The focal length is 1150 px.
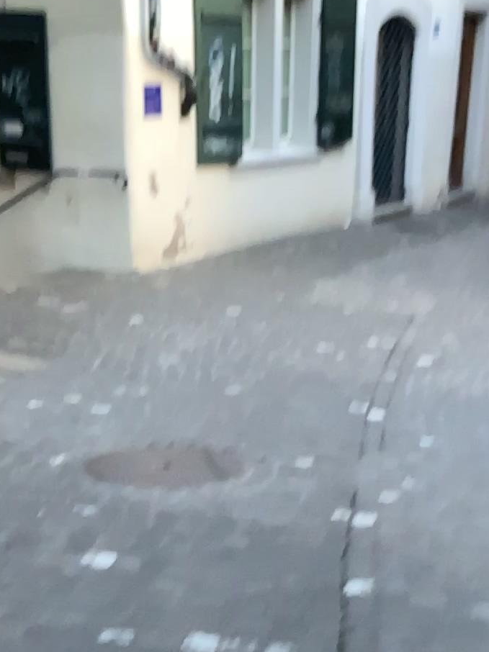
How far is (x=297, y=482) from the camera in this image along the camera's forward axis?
4798 millimetres

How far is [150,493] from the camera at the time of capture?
14.8 feet

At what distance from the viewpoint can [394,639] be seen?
3199 mm

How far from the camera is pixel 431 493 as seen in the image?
15.4 feet

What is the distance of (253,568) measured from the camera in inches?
148

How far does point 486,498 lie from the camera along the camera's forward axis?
181 inches

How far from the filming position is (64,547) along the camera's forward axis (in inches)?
153
